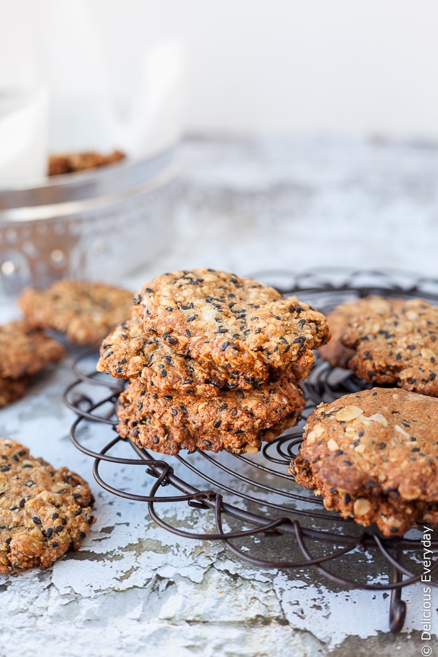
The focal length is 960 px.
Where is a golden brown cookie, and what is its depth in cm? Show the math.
Location: (170, 363)
Opposite edges: (101, 347), (304, 377)
Size in the image = sqrt((304 - 101)**2 + (377 - 347)**2) = 205 px
Real size ~ 7.3 cm
Depth = focal length * real size / size in the image = 960 * 7.3 / 205 = 34.2 cm
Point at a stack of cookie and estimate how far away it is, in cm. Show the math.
Location: (211, 361)
Opposite edges: (99, 369), (328, 333)
Size in the image = sqrt((328 - 99)**2 + (369 - 333)**2) = 232 px
Real size ~ 8.2 cm
Depth = focal length * real size / size in the image = 960 * 8.2 / 232 = 33.9 cm
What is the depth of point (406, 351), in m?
0.372
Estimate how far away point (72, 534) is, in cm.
34.4
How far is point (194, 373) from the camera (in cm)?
33.9
